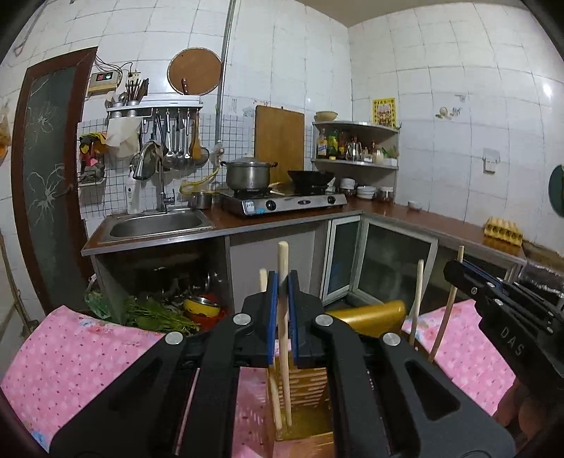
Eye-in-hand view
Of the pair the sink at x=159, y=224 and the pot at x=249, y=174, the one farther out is the pot.
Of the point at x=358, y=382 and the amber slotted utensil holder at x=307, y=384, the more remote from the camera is the amber slotted utensil holder at x=307, y=384.
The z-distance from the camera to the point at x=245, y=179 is 111 cm.
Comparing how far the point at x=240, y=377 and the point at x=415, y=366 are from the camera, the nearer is the point at x=415, y=366.
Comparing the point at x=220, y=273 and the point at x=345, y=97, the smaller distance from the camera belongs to the point at x=220, y=273.
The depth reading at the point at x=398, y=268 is 120 cm.
